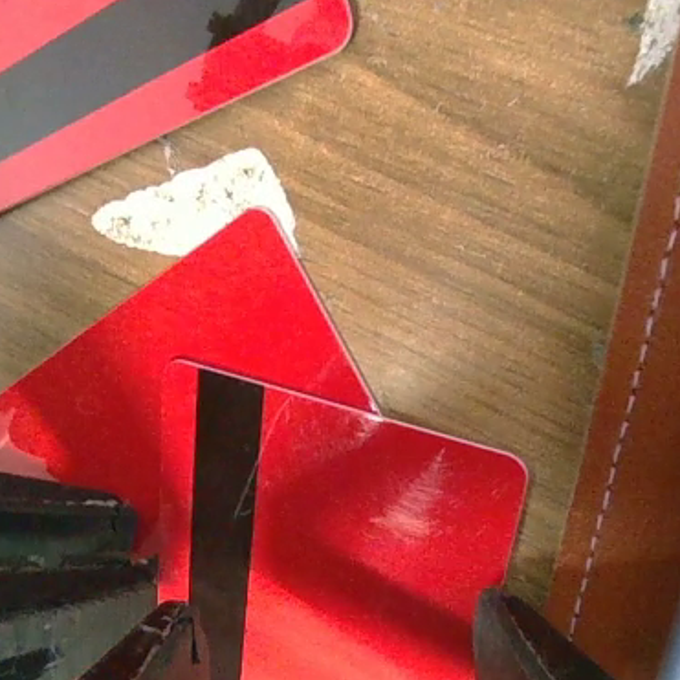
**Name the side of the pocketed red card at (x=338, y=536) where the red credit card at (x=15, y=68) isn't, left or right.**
right

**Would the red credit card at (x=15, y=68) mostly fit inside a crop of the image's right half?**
no

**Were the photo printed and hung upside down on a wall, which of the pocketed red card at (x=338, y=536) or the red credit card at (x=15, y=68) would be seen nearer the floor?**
the red credit card

